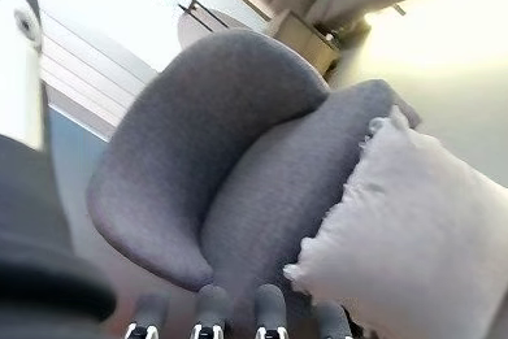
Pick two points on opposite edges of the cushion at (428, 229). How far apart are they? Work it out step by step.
Real size: about 34.4 cm
Edges: (368, 328), (468, 166)
Size in pixels = sqrt((468 - 368)^2 + (328 - 166)^2) = 190 px
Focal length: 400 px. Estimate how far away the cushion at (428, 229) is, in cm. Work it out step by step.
Depth = focal length * real size / size in pixels = 400 * 34.4 / 190 = 72.4 cm
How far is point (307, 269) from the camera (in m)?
0.72
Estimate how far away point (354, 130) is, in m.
0.81
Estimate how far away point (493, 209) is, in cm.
69.3
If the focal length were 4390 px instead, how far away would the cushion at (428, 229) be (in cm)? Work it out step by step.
Depth = focal length * real size / size in pixels = 4390 * 34.4 / 190 = 794.8 cm
